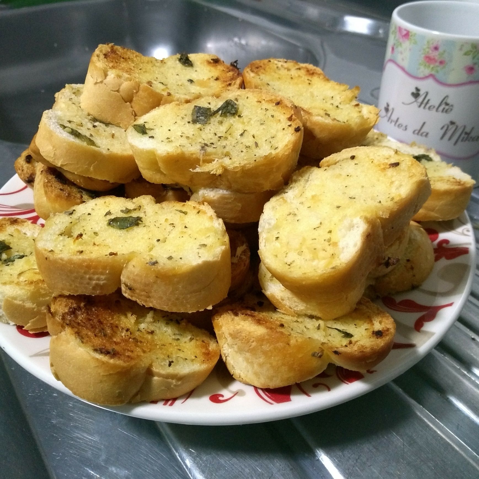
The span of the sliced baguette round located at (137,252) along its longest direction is 9 centimetres.
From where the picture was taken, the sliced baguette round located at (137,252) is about 31 centimetres away.
